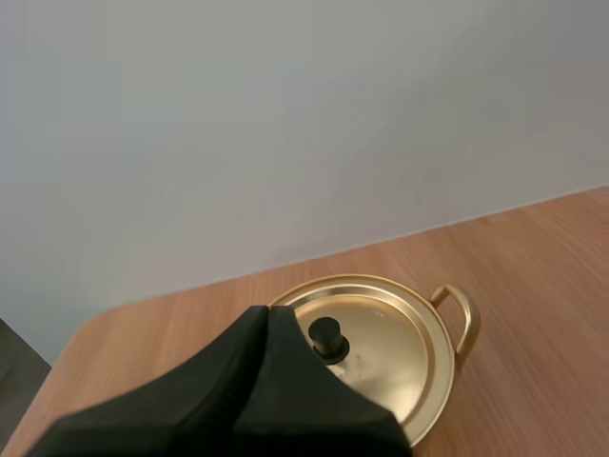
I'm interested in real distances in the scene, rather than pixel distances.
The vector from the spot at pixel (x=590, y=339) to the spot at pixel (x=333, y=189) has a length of 277mm.
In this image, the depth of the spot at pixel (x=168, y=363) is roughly 397mm.
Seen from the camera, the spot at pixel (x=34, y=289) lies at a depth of 472mm.
